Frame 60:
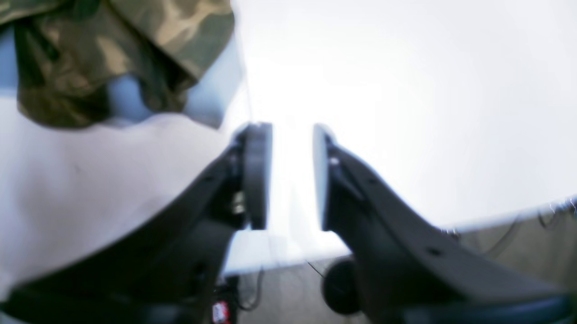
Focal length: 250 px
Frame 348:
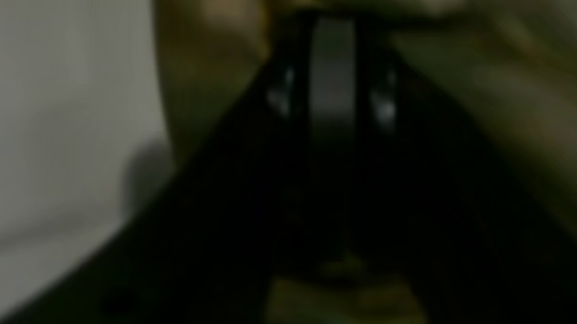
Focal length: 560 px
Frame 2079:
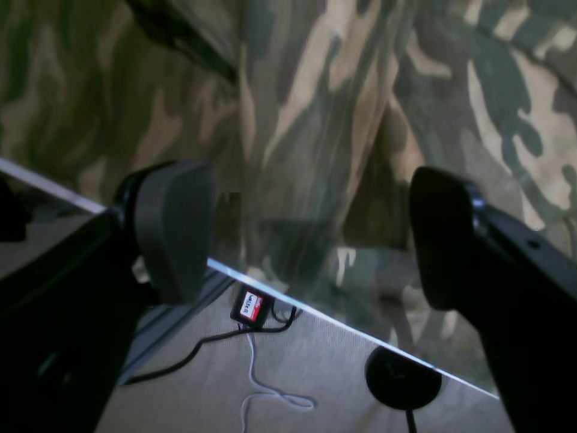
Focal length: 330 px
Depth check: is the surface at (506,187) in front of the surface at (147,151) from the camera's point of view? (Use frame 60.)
Nope
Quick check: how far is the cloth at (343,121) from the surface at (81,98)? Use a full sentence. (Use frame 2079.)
distance from the cloth at (343,121) to the surface at (81,98) is roughly 5.9 in
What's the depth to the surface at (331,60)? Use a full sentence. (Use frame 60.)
The distance from the camera to the surface at (331,60) is 8.7 in.
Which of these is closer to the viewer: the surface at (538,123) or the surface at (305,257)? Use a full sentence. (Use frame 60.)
Of the surface at (538,123) and the surface at (305,257), the one in front from the camera's view is the surface at (305,257).
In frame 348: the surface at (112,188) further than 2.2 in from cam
Yep
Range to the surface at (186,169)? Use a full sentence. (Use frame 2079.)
Seen from the camera, the surface at (186,169) lies at a depth of 3.3 in.
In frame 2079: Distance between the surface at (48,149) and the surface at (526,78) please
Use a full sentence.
As the crow flies, the surface at (48,149) to the surface at (526,78) is 9.5 in.
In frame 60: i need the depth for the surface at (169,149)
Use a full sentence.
The camera sees the surface at (169,149) at a depth of 8.0 in.
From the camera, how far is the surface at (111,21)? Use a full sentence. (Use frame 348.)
The surface at (111,21) appears at a camera distance of 4.3 in.
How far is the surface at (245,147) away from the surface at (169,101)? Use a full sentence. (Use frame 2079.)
Taking depth into account, the surface at (245,147) and the surface at (169,101) are 2.4 in apart.
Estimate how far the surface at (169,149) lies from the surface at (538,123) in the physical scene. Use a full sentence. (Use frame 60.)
The distance from the surface at (538,123) to the surface at (169,149) is 14.4 in.
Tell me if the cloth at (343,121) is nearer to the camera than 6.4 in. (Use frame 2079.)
Yep
